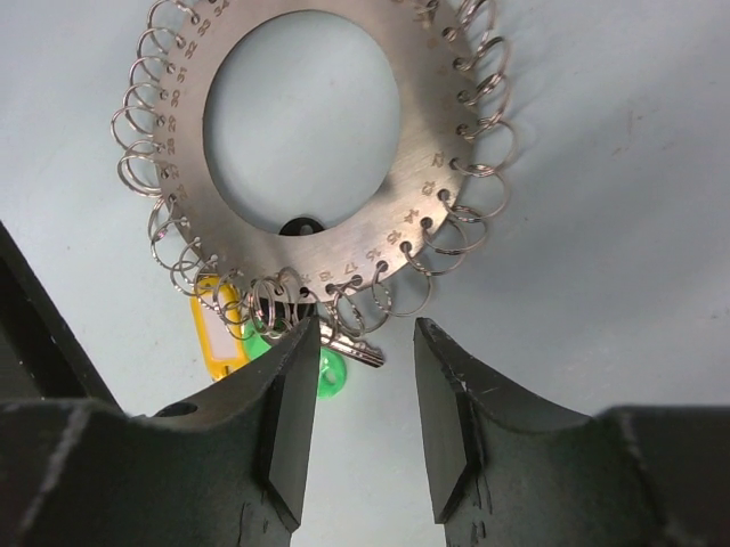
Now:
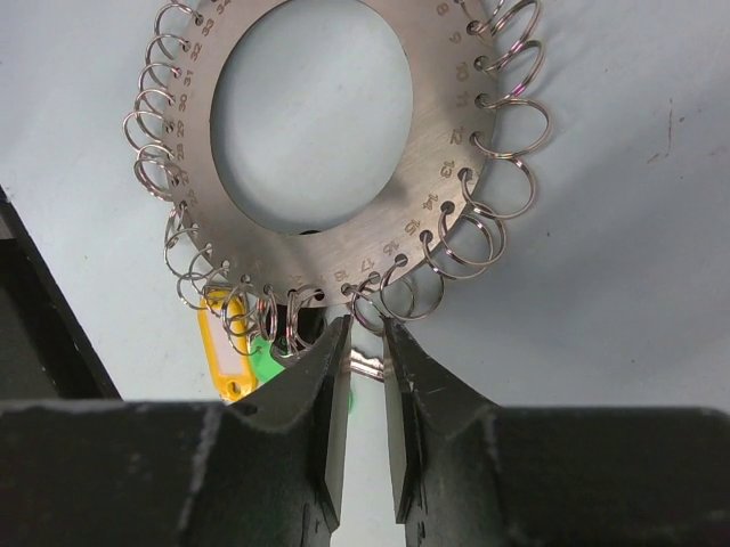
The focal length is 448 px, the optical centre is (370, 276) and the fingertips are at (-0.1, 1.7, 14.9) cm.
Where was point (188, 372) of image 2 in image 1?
[179, 358]
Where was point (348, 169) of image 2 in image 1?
[336, 176]
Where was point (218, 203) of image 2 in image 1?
[208, 198]
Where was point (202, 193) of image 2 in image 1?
[192, 187]
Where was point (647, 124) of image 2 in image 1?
[610, 122]
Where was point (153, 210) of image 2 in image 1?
[139, 203]
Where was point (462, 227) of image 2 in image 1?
[446, 228]
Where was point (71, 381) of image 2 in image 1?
[48, 374]
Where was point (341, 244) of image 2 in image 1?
[328, 247]
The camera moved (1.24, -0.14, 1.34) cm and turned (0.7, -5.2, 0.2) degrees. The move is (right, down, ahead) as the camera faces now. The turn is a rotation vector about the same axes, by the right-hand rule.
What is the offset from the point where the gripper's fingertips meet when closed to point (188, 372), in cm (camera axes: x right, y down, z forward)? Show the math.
In image 1: (179, 358)
Lens distortion: small
Without the rotation = (179, 358) rotated by (-0.7, 5.2, -0.2) degrees = (225, 361)
Parallax in x = 225 - 188 = 37 px
Pixels from centre = 225 - 370 = -145 px
Depth = (focal length * move right - pixels from centre * move ahead) / parallax = (448 * 1.24 - (-145) * 1.34) / 37 = (555.52 - (-194.3)) / 37 = 749.82 / 37 = 20.3 cm
Right of the camera = (x - centre x) * depth / focal length = (188 - 370) * 20.3 / 448 = -8.2 cm
Down from the camera = (y - centre y) * depth / focal length = (372 - 276) * 20.3 / 448 = 4.4 cm
From the fingertips = (right, down, depth) - fingertips = (-8.2, 4.4, 20.3) - (-0.1, 1.7, 14.9) = (-8.1, 2.7, 5.4) cm
Would closing now pinch that exact spot? no
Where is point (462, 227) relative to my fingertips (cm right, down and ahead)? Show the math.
In image 1: (446, 228)
Lens distortion: small
Without the rotation = (446, 228) rotated by (-0.7, 5.2, -0.2) degrees = (488, 232)
Parallax in x = 488 - 462 = 26 px
Pixels from centre = 488 - 370 = 118 px
Depth = (focal length * move right - pixels from centre * move ahead) / parallax = (448 * 1.24 - 118 * 1.34) / 26 = (555.52 - 158.12) / 26 = 397.4 / 26 = 15.3 cm
Right of the camera = (x - centre x) * depth / focal length = (462 - 370) * 15.3 / 448 = 3.1 cm
Down from the camera = (y - centre y) * depth / focal length = (227 - 276) * 15.3 / 448 = -1.7 cm
From the fingertips = (right, down, depth) - fingertips = (3.1, -1.7, 15.3) - (-0.1, 1.7, 14.9) = (3.2, -3.4, 0.4) cm
Would closing now pinch that exact spot? no
